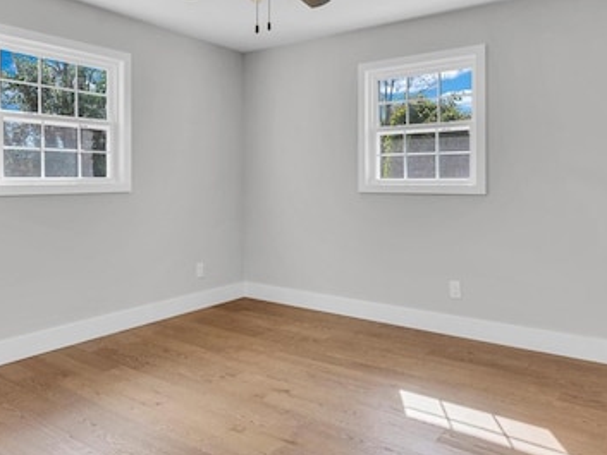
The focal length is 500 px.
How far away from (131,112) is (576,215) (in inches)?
135

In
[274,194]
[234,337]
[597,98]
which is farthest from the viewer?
[274,194]

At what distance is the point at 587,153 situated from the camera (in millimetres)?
3387

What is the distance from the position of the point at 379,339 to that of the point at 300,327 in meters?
0.68

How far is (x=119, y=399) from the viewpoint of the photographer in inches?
114

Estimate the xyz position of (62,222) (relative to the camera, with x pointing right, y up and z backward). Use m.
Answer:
(-1.76, 0.05, -3.64)

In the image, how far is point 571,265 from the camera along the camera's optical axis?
352 centimetres

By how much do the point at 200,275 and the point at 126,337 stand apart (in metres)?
1.03

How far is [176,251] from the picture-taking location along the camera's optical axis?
456 cm

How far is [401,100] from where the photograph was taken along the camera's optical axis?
4.25 m

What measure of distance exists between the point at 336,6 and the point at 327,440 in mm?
2922

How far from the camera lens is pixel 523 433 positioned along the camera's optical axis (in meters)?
2.54

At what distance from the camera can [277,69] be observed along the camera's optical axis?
4843 mm

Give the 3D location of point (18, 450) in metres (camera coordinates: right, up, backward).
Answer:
(-1.28, -0.98, -2.34)

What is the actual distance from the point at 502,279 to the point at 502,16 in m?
1.95

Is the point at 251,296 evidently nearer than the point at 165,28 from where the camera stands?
No

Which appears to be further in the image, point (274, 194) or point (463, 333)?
point (274, 194)

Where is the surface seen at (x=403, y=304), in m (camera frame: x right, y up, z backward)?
(0.82, -0.62, -4.28)

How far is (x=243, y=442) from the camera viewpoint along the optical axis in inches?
96.2

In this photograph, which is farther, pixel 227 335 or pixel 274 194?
pixel 274 194

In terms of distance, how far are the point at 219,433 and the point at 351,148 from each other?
271 centimetres

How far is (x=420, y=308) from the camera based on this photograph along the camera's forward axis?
420cm

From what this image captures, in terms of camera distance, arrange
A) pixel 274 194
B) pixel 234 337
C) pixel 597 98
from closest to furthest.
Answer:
pixel 597 98
pixel 234 337
pixel 274 194
